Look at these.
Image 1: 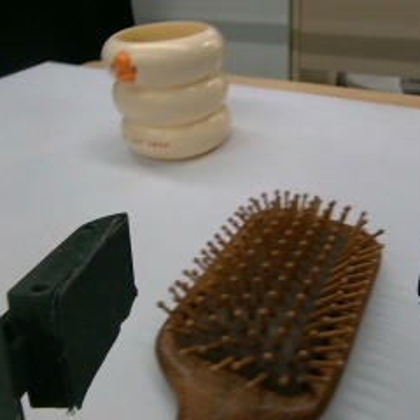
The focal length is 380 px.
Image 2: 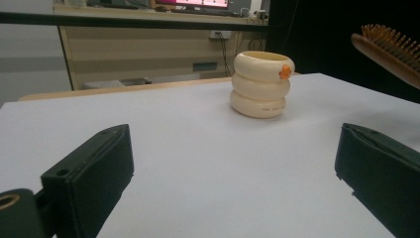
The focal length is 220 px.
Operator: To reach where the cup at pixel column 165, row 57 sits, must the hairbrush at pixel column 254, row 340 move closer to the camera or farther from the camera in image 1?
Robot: farther
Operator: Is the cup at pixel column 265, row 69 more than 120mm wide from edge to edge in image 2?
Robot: no
